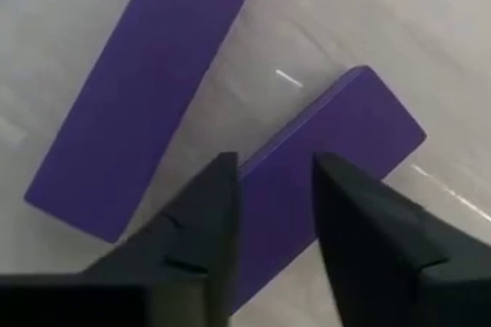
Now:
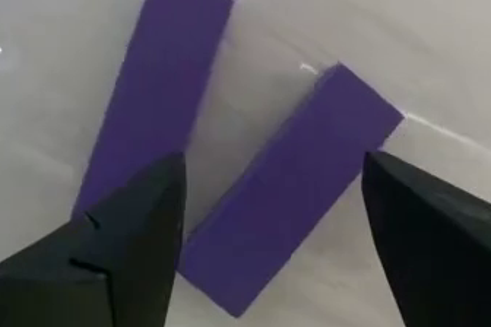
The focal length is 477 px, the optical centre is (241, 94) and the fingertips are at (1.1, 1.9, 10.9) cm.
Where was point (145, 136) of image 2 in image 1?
[129, 112]
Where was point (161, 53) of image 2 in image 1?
[166, 17]
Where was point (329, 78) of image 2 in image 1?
[352, 79]
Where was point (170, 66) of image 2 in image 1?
[173, 34]
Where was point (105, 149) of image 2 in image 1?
[81, 122]
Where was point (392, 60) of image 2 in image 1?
[418, 71]
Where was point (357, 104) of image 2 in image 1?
[380, 113]
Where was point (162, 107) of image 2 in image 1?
[156, 81]
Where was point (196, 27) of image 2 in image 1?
out of view
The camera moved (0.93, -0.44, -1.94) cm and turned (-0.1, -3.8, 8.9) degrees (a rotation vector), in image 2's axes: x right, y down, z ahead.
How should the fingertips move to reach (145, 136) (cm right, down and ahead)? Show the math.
Same point in image 1: (129, 112)
Lens distortion: small
Without the rotation = (129, 112) rotated by (0.1, 3.8, -8.9) degrees = (166, 125)
Shift in x = 166 - 145 = 21 px
Pixels from centre = 166 - 241 = -75 px
Depth = (focal length * move right - pixels from centre * move ahead) / shift = (477 * 0.93 - (-75) * (-1.94)) / 21 = (443.61 - 145.5) / 21 = 298.11 / 21 = 14.2 cm
Right of the camera = (x - centre x) * depth / focal length = (145 - 241) * 14.2 / 477 = -2.9 cm
Down from the camera = (y - centre y) * depth / focal length = (136 - 94) * 14.2 / 477 = 1.3 cm
From the fingertips = (right, down, depth) - fingertips = (-2.9, 1.3, 14.2) - (1.1, 1.9, 10.9) = (-4.0, -0.6, 3.3) cm
Between the fingers? no
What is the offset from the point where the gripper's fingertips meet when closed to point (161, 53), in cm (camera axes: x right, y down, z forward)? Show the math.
Same point in image 1: (166, 17)
Lens distortion: small
Without the rotation = (166, 17) rotated by (0.1, 3.8, -8.9) degrees = (187, 27)
Shift in x = 187 - 161 = 26 px
Pixels from centre = 187 - 241 = -54 px
Depth = (focal length * move right - pixels from centre * move ahead) / shift = (477 * 0.93 - (-54) * (-1.94)) / 26 = (443.61 - 104.76) / 26 = 338.85 / 26 = 13.0 cm
Right of the camera = (x - centre x) * depth / focal length = (161 - 241) * 13.0 / 477 = -2.2 cm
Down from the camera = (y - centre y) * depth / focal length = (53 - 94) * 13.0 / 477 = -1.1 cm
From the fingertips = (right, down, depth) - fingertips = (-2.2, -1.1, 13.0) - (1.1, 1.9, 10.9) = (-3.3, -3.0, 2.1) cm
Between the fingers? no
